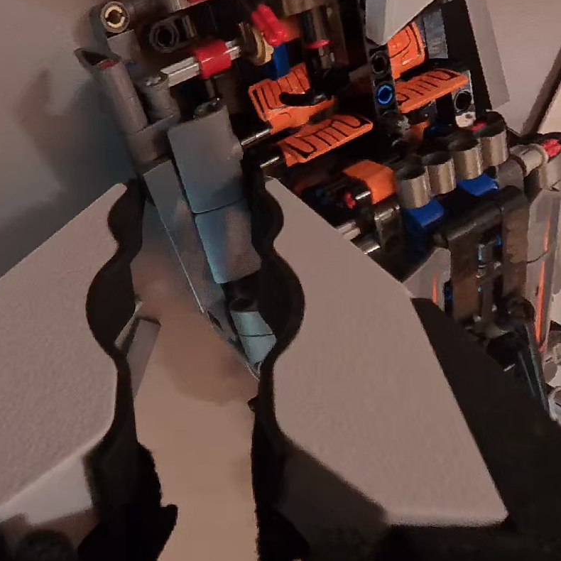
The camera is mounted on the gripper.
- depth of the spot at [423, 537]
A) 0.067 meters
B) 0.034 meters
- A
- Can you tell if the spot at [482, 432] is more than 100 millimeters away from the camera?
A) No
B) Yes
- A
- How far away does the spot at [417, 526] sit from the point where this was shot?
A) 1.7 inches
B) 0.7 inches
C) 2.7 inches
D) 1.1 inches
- C
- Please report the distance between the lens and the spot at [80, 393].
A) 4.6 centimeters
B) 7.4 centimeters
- B
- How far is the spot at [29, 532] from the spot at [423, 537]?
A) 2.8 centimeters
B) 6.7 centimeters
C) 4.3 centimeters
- C
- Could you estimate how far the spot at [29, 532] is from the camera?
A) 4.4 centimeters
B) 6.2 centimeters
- B
